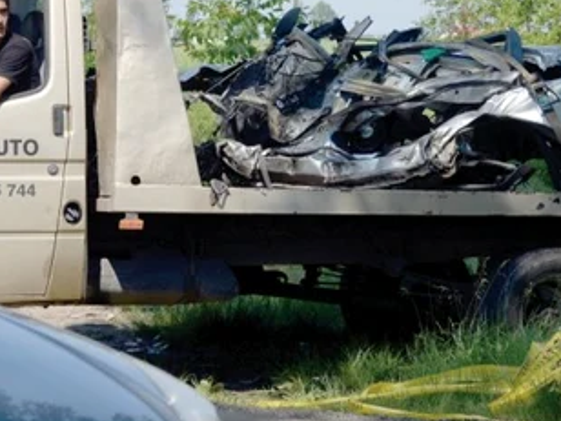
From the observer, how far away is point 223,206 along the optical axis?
9.48 metres

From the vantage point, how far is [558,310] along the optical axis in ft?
33.6

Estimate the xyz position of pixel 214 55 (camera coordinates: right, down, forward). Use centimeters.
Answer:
(-43, -100, 1310)

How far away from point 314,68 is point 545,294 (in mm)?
1649

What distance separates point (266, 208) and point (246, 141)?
25.0 inches

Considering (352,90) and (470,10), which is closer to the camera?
(352,90)

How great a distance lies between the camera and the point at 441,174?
999 cm

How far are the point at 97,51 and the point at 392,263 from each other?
189cm

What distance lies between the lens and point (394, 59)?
1057 centimetres

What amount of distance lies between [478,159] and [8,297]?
97.0 inches

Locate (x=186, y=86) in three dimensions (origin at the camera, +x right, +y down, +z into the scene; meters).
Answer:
(-0.51, -0.67, 10.88)

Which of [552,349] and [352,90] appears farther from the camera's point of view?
[352,90]

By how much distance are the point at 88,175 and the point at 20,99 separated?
508 mm

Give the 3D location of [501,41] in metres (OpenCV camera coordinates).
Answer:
(1.21, -0.92, 11.02)

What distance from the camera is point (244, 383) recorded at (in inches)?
412

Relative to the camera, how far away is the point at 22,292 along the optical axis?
951 cm

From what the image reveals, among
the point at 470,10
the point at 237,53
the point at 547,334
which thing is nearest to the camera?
the point at 547,334

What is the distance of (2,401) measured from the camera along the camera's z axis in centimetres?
347

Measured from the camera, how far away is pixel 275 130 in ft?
32.9

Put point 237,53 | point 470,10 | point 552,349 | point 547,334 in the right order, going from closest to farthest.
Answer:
point 552,349
point 547,334
point 237,53
point 470,10

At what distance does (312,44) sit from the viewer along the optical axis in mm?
10426

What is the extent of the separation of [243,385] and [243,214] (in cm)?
115
